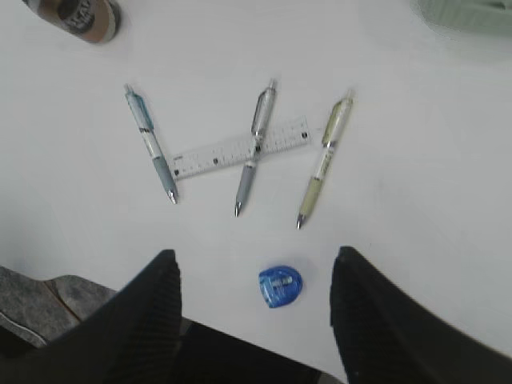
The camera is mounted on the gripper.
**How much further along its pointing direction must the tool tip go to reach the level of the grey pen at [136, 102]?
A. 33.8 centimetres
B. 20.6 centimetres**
A

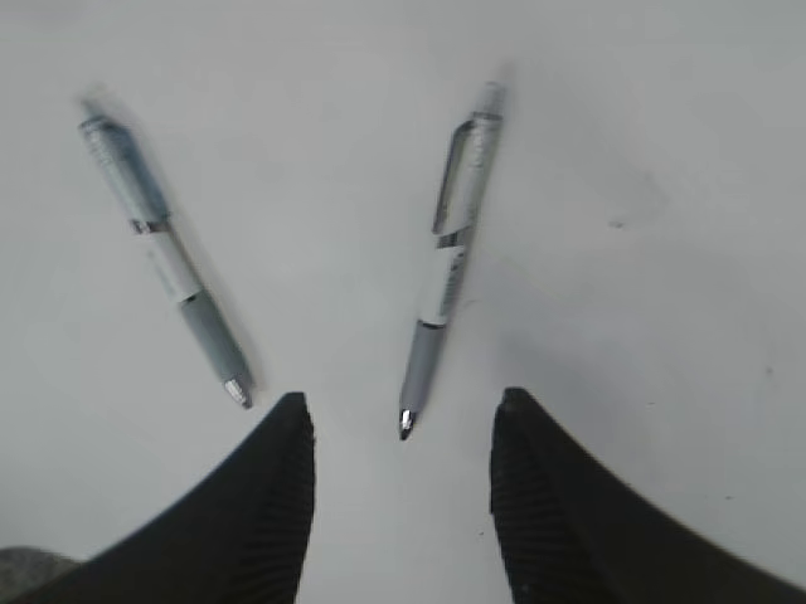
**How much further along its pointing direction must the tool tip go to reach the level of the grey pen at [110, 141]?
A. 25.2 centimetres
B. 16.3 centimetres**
B

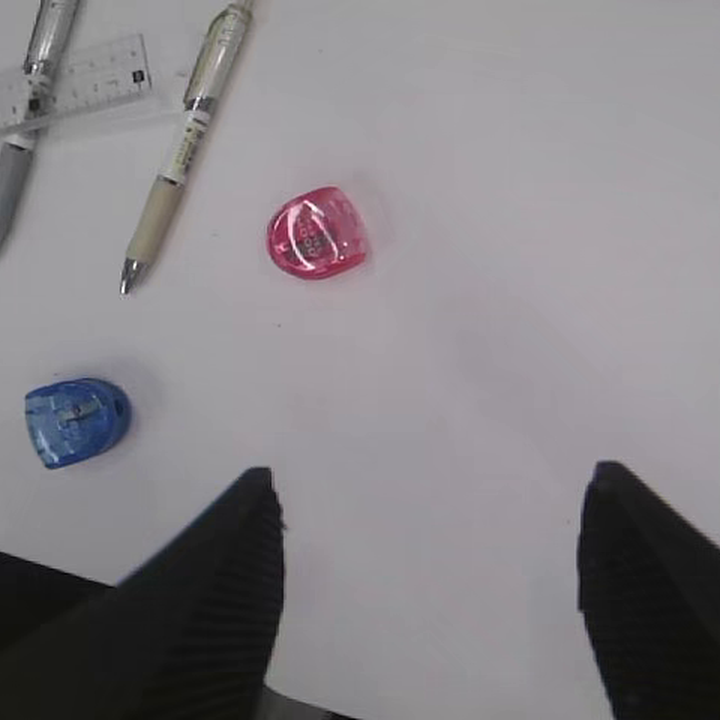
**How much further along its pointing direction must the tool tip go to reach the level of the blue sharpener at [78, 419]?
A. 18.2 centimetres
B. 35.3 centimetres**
A

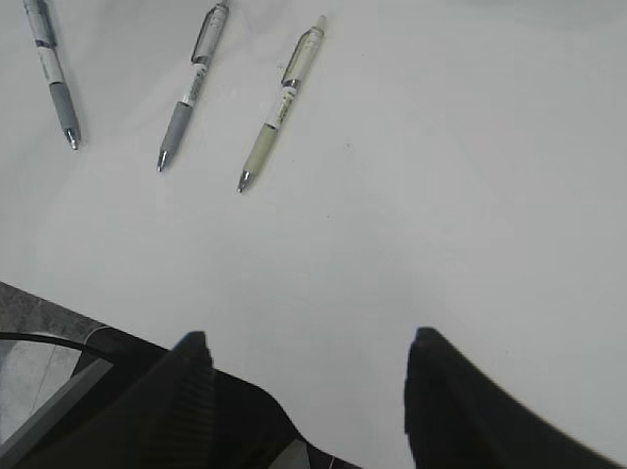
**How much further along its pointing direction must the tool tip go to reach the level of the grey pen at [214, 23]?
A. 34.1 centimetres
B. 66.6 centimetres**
A

